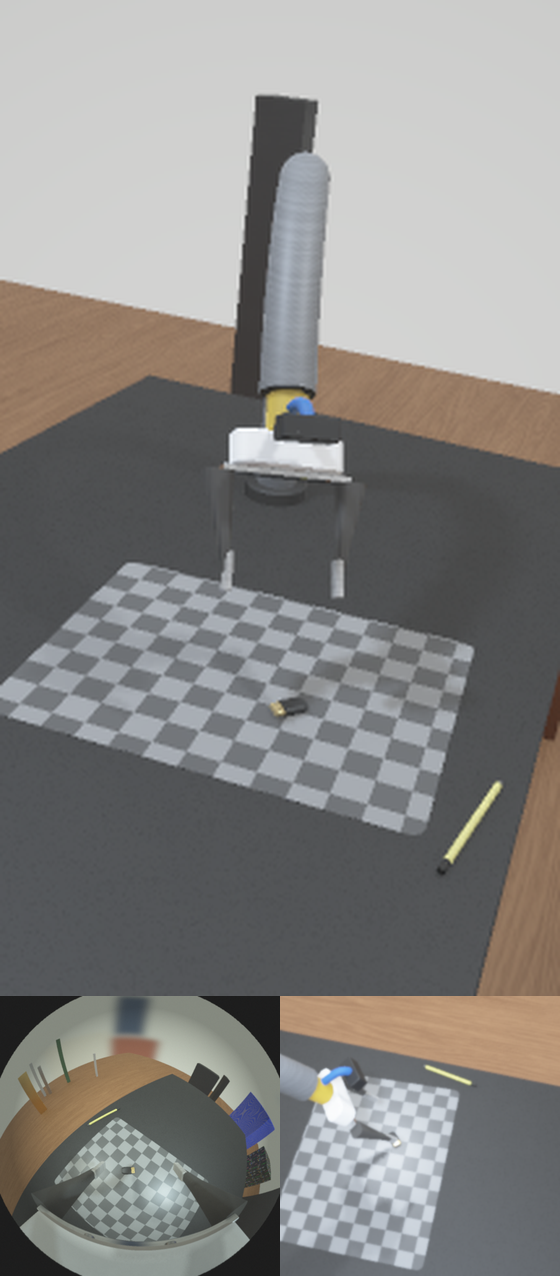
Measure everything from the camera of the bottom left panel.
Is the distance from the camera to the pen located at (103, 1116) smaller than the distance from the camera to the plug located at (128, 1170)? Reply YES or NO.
NO.
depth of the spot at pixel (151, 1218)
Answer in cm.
About 18.9 cm.
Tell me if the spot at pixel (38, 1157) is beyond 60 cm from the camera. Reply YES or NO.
YES.
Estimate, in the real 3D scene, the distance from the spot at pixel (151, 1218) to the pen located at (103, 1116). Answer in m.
Around 0.373 m.
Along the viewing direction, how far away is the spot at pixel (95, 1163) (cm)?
Close to 24.8 cm.
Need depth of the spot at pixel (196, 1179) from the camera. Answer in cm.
Somewhere near 7.9 cm.
